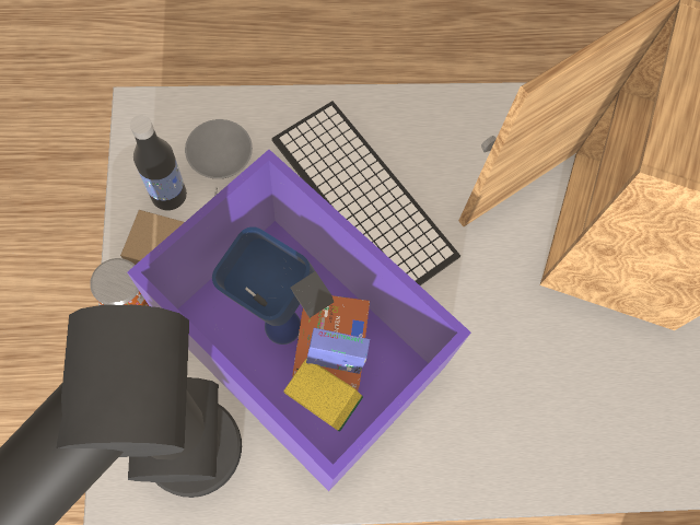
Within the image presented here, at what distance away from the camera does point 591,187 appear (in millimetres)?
1339

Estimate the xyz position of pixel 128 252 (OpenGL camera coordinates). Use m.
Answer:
(-0.348, 0.016, -1.223)

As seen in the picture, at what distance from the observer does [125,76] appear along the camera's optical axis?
2169 mm

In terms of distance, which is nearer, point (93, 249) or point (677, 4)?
point (677, 4)

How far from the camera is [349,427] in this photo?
118.8 cm

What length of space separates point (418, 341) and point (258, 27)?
137.6 centimetres

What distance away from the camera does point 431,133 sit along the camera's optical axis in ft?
4.501

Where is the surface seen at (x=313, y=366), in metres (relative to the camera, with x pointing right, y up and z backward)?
(-0.051, -0.144, -1.076)

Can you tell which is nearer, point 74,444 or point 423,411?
point 74,444

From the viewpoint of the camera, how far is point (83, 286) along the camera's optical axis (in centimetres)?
195.6

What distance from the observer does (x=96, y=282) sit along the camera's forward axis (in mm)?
1135

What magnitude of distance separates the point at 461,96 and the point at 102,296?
71.2cm

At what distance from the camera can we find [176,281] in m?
1.151

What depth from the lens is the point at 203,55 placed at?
2204 mm

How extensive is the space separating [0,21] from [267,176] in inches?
58.77

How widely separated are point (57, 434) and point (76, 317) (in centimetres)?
10.1

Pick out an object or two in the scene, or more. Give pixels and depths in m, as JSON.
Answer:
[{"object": "bottle", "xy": [156, 165], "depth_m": 1.159}, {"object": "ball", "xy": [283, 330], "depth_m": 1.180}, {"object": "tray", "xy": [261, 275], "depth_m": 1.168}, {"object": "bowl", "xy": [218, 149], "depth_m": 1.337}]

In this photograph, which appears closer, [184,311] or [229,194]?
[229,194]
